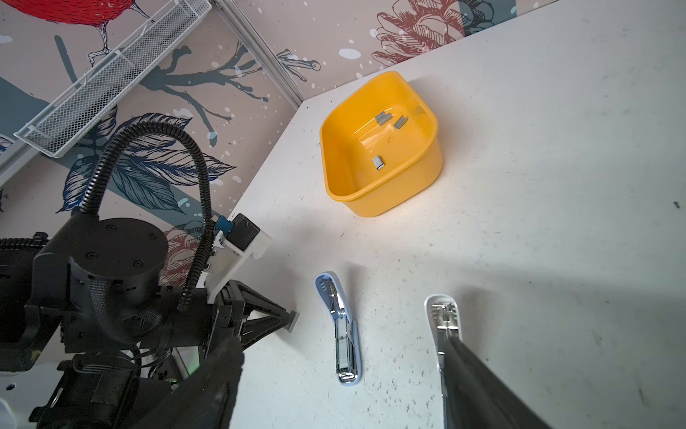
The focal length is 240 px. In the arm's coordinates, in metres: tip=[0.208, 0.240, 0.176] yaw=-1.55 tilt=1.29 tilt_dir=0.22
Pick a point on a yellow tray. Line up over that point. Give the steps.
Yellow tray: at (370, 190)
Going straight down, the gripper lands at: (456, 401)
Offset right in the image ≈ -0.020 m
Offset up in the image ≈ 0.187 m
Image right, in the arm's axes = (cos(yaw), sin(yaw)) = (cos(-1.55), sin(-1.55)) = (0.021, -1.000)
Image up, in the arm's axes = (-sin(yaw), cos(yaw)) = (1.000, 0.021)
Move = offset right × image right + offset up × image up = -0.020 × (0.021, -1.000) + 0.187 × (1.000, 0.021) = (0.187, 0.024) m
Goal = tip + move = (0.208, 0.240) + (0.187, 0.024) = (0.395, 0.264) m
Distance to move = √(0.187² + 0.024²) = 0.189 m
Lined up to begin with (within 0.02 m)? 0.189 ≥ 0.02, so no
